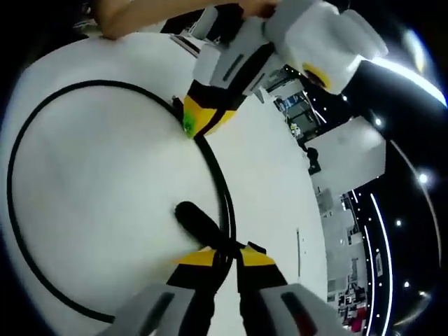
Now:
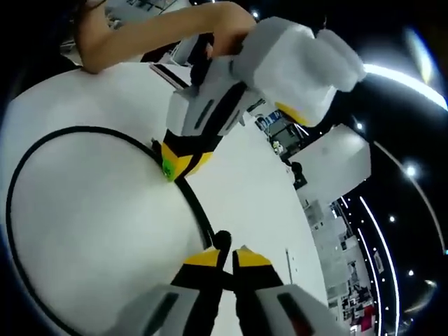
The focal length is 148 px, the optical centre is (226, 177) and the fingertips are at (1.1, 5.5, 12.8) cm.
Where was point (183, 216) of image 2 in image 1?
[200, 177]
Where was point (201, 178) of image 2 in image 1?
[220, 141]
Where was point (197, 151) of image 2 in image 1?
[221, 107]
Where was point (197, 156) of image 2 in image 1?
[220, 112]
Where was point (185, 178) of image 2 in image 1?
[204, 137]
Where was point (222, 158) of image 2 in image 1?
[240, 128]
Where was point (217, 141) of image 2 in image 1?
[241, 101]
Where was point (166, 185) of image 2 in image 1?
[185, 142]
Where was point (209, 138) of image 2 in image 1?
[233, 97]
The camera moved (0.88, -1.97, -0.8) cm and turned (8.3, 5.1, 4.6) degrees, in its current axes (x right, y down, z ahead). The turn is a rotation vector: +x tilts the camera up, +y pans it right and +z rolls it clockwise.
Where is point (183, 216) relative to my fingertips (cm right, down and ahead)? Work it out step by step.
Same point in image 1: (200, 177)
Lens distortion: too large to triangulate
Estimated depth ≈ 14.9 cm
Right of the camera ≈ -4.6 cm
Down from the camera ≈ 4.1 cm
From the fingertips = (right, down, depth) − fingertips = (-4.6, 4.1, 14.9) − (1.1, 5.5, 12.8) = (-5.7, -1.4, 2.1) cm
Would the fingertips close on that exact spot? no
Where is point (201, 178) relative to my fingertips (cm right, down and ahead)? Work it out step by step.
Same point in image 1: (220, 141)
Lens distortion: too large to triangulate
Estimated depth ≈ 21.2 cm
Right of the camera = (x − centre x) × depth / focal length = (201 − 226) × 21.2 / 148 = -3.6 cm
Down from the camera = (y − centre y) × depth / focal length = (178 − 177) × 21.2 / 148 = 0.1 cm
From the fingertips = (right, down, depth) − fingertips = (-3.6, 0.1, 21.2) − (1.1, 5.5, 12.8) = (-4.7, -5.4, 8.4) cm
Would the fingertips close on that exact spot? no
